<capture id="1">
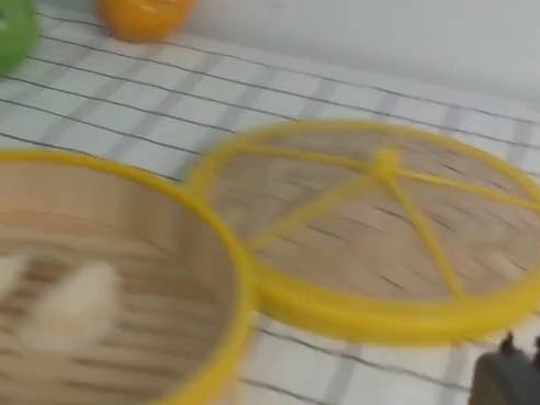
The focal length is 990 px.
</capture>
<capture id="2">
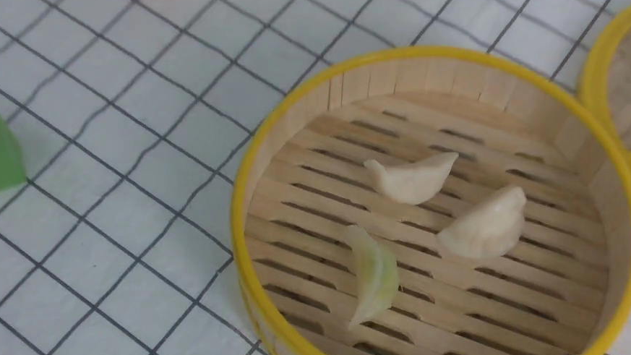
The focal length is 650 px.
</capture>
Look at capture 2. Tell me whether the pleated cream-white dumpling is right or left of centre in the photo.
right

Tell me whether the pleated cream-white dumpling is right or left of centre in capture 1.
left

